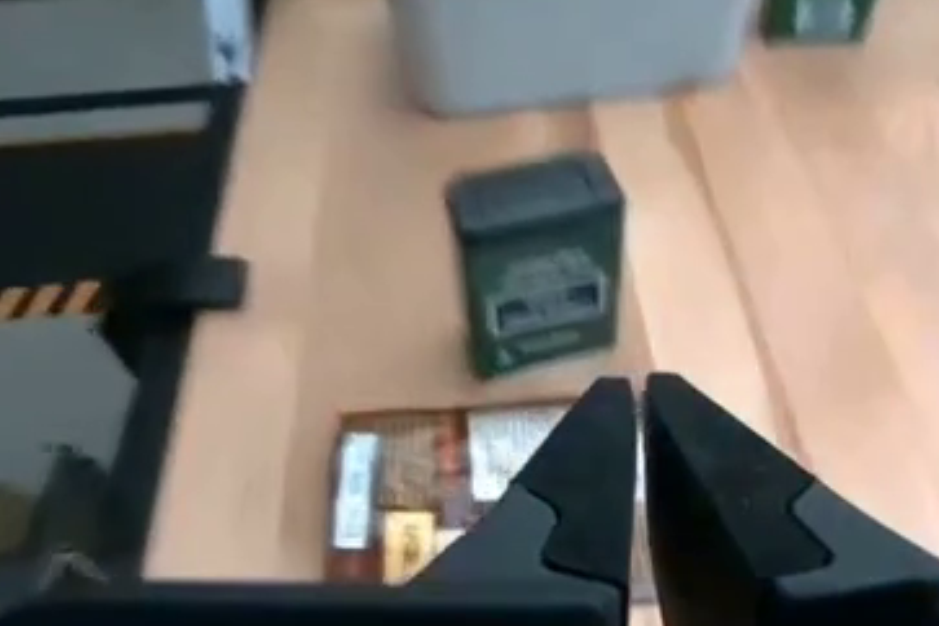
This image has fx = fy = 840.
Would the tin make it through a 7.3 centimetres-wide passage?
Yep.
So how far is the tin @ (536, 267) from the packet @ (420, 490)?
Around 8.4 centimetres.
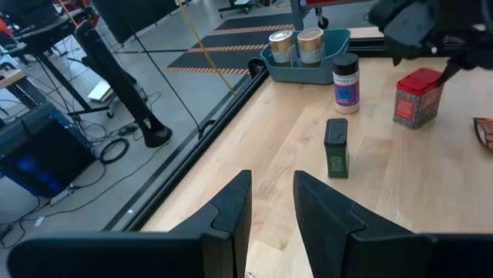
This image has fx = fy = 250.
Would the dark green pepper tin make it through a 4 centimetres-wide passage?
Yep.
